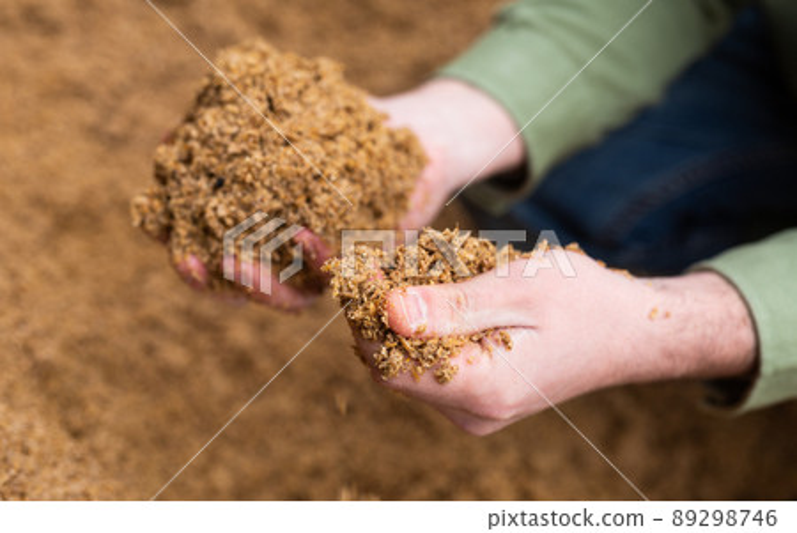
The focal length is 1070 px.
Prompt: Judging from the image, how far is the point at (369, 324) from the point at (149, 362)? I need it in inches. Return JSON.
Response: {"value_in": 10.7}

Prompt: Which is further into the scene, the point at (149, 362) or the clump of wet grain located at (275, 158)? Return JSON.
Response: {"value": "point at (149, 362)"}

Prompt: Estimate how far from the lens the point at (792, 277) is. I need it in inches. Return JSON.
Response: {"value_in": 21.3}

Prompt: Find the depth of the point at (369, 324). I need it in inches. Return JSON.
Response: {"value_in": 18.2}

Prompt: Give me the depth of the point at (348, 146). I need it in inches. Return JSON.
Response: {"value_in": 20.7}

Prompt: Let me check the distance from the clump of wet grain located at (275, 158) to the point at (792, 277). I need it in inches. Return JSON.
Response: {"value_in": 10.5}

